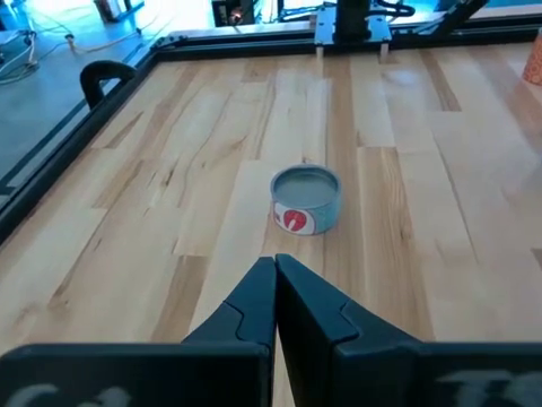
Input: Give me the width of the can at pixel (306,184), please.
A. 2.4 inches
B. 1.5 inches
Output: A.
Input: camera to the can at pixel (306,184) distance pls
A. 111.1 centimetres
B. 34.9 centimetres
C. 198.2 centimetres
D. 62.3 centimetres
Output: B.
